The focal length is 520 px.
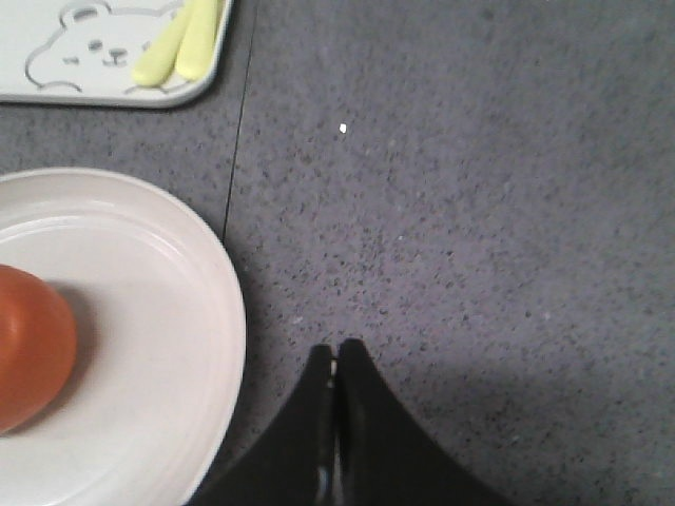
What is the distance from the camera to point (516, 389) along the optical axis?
0.786 feet

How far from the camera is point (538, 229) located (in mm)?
283

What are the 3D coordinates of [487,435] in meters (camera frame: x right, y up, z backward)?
(0.067, -0.086, -0.229)

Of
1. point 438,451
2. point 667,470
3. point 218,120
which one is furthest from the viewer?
point 218,120

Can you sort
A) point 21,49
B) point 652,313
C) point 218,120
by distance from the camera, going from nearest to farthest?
1. point 652,313
2. point 218,120
3. point 21,49

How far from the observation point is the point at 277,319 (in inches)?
10.10

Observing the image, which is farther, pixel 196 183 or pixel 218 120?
pixel 218 120

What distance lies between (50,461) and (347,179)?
7.80 inches

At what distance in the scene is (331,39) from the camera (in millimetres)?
363

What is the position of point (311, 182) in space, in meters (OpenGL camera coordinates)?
(-0.013, 0.033, -0.299)

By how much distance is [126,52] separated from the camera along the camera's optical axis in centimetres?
34.9

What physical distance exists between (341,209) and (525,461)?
0.497ft

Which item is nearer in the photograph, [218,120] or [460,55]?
[218,120]

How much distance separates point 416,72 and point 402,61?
0.044 feet

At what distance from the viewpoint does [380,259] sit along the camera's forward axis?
0.274 metres

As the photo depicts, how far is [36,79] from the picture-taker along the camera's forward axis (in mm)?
335

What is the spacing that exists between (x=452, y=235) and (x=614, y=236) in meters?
0.086

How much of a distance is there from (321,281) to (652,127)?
22.8 centimetres

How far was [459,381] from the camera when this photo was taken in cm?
24.1

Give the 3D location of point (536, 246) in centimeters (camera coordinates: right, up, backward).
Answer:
(10.8, -0.3, -27.8)

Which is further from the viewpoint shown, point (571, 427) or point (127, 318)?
point (127, 318)

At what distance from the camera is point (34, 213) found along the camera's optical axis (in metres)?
0.275

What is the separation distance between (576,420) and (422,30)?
269 mm
